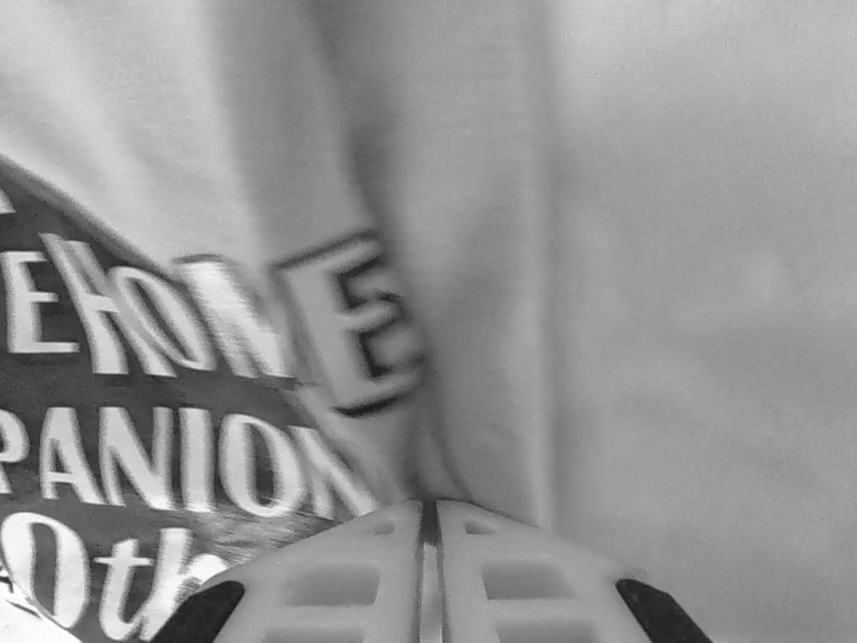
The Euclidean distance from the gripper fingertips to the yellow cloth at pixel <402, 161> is six centimetres.
